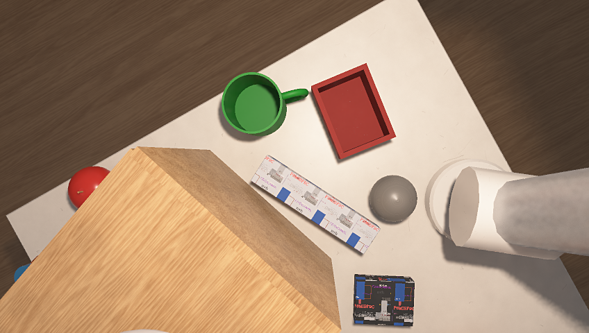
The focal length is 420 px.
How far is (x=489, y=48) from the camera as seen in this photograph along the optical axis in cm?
152.0

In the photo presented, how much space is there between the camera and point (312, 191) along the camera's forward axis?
0.607m

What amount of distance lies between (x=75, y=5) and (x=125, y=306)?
1.565 meters

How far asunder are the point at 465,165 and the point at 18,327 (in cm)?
56.2

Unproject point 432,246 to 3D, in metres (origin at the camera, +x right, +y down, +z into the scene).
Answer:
(0.208, 0.121, 0.637)

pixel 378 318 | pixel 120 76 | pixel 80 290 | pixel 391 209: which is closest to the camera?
pixel 80 290

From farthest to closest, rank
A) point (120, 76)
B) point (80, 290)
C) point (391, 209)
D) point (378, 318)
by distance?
1. point (120, 76)
2. point (378, 318)
3. point (391, 209)
4. point (80, 290)

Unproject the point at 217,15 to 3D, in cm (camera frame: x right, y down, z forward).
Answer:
(-28.8, -56.2, 156.9)

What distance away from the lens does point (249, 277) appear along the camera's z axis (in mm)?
385

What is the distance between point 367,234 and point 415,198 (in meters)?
0.085

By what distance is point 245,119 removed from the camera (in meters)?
0.643

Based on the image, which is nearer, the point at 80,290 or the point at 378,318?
the point at 80,290

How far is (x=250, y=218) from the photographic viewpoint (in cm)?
47.9

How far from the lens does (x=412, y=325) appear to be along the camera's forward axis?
613mm

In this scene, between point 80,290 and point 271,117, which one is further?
point 271,117

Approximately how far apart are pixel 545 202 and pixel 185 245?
31.5 cm

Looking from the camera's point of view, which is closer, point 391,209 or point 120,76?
point 391,209

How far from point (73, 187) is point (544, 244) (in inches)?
22.93

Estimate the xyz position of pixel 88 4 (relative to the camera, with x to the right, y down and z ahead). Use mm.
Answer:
(-778, -612, 1593)

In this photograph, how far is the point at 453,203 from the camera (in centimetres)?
53.5

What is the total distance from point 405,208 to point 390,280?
0.384 ft

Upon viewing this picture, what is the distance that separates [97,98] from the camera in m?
1.601

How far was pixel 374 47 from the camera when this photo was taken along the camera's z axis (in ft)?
2.079
